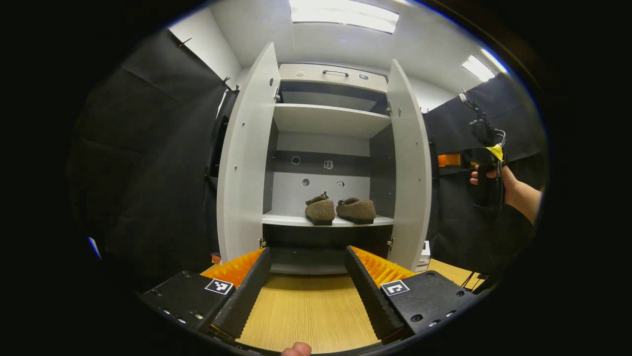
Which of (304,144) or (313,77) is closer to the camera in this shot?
(313,77)

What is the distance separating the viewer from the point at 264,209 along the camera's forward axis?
586 mm

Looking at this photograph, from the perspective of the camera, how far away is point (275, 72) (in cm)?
42.1

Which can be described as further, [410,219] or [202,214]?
[202,214]

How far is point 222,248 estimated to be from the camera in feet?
0.674

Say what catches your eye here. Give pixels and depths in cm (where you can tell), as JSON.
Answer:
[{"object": "worktop", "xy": [306, 311]}, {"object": "cabinet shelf", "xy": [296, 219], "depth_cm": 50.9}, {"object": "white shoe cabinet", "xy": [328, 118], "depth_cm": 60.2}]

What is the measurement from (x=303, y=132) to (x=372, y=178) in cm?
42.9

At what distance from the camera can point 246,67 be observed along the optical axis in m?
1.678

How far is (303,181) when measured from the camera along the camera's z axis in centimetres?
75.4

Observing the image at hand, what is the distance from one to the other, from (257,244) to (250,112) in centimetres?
39.1

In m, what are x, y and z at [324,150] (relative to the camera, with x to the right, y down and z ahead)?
(0.047, -0.164, 0.773)

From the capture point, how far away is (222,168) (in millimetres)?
218

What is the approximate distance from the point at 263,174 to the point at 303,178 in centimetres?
30.8

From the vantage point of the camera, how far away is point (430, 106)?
4.831ft

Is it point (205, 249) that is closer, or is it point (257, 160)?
point (257, 160)

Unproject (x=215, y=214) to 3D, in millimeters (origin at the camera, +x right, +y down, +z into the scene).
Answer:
(-599, 240, 790)

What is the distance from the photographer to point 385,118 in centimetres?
52.4

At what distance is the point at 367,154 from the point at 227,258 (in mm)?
790
